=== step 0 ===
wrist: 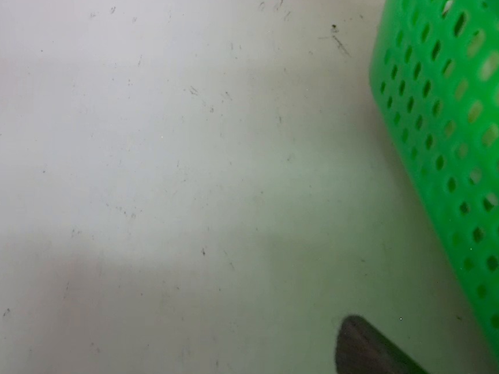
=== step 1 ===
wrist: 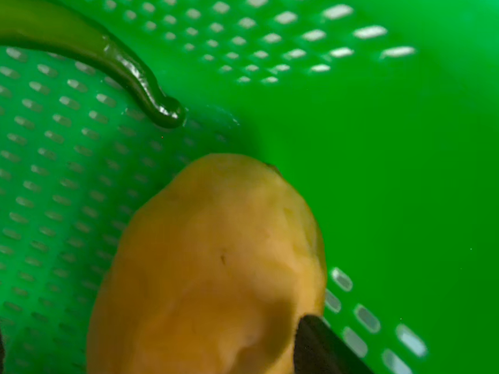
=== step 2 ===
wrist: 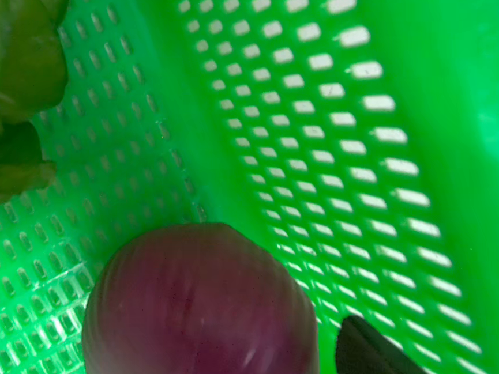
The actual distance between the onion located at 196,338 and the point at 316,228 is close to 5.7 centimeters.
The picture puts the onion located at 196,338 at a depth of 9.9 centimeters.
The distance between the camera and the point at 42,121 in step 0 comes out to 18.1 centimeters.
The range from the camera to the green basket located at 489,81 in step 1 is 7.4 centimeters.
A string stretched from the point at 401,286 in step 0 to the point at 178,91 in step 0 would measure 12.2 centimeters.
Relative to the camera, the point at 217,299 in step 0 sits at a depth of 15.7 centimeters.
